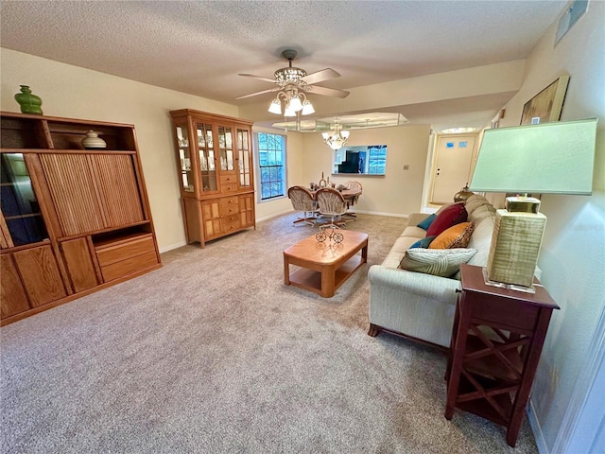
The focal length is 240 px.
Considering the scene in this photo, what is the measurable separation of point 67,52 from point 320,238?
10.2ft

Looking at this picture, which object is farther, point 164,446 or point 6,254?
point 6,254

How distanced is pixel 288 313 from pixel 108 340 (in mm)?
1444

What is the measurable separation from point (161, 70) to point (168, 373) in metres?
3.10

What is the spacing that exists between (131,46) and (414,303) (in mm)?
3217

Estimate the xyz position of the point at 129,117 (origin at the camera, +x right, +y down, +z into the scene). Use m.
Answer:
(-2.27, -1.43, 3.16)

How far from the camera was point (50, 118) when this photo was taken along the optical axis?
216 cm

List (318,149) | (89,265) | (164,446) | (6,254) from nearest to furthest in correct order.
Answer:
(164,446) → (6,254) → (89,265) → (318,149)

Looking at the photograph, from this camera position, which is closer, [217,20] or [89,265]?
[217,20]

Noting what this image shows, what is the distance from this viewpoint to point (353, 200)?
18.6 feet

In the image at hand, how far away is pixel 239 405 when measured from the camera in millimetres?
1388

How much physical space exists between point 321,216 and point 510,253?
4.85 metres

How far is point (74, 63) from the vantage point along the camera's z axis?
101 inches

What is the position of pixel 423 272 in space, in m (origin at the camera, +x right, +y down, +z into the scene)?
(0.83, 0.31, 1.64)

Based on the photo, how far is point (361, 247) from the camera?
9.40 ft

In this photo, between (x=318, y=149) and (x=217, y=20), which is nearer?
(x=217, y=20)

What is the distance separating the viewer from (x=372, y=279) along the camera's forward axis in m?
1.74

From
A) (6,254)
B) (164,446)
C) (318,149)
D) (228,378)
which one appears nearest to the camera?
(164,446)

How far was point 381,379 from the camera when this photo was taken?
1536mm

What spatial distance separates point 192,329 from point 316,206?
3508 mm

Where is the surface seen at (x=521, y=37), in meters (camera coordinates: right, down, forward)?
(1.87, -1.62, 2.07)

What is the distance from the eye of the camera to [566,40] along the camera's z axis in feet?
5.13

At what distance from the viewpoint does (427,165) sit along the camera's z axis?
5770 mm
